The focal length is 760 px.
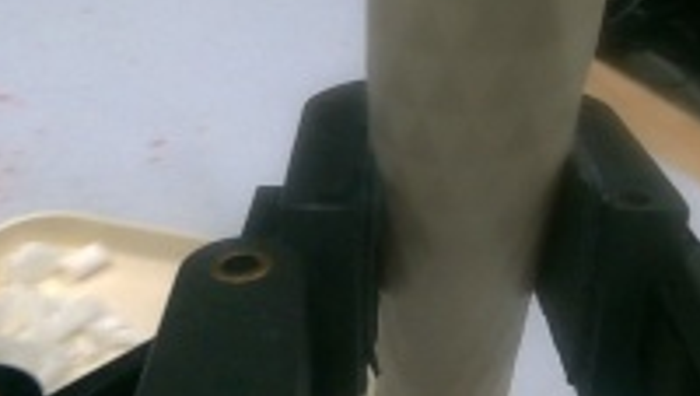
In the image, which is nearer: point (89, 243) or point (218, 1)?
point (89, 243)

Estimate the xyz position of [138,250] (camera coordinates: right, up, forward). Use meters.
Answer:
(-0.081, -0.020, 0.300)

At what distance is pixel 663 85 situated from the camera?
177.1cm

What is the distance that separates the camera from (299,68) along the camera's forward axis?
1.437 feet

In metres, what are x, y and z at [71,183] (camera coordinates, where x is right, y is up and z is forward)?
(-0.120, 0.007, 0.339)

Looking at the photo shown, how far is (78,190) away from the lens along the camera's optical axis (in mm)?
337

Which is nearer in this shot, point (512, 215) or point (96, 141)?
point (512, 215)

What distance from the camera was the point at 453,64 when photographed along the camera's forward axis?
2.81 inches

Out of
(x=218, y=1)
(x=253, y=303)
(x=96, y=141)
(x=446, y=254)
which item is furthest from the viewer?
(x=218, y=1)

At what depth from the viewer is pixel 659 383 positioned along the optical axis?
0.08 metres

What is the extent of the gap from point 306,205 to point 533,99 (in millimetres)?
25

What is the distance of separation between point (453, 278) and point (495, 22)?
35 mm

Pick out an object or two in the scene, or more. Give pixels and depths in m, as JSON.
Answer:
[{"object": "pan", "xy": [1, 247], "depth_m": 0.288}]

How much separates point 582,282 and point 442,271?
0.02m

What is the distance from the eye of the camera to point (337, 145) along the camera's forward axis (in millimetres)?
89

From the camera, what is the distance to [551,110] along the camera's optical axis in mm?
76

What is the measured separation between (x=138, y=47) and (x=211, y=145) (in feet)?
0.31

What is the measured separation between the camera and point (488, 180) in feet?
0.26
